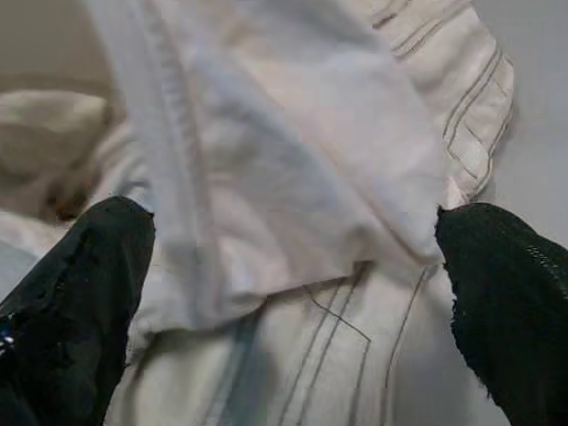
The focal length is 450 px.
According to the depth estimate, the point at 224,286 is 16.9 centimeters from the camera.
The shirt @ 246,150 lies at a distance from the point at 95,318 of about 9.0 centimeters.
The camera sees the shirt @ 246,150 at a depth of 15.0 centimeters.
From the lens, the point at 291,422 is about 15.1 centimeters away.
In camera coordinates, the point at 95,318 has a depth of 7.1 centimeters.
